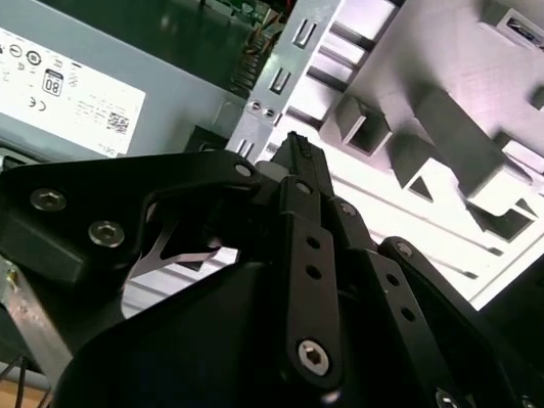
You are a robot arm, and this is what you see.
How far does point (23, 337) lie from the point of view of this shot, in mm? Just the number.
83
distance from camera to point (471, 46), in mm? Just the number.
314
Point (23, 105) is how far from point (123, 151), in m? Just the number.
0.052
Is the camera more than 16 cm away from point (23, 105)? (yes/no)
yes
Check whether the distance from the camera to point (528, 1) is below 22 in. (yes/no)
yes
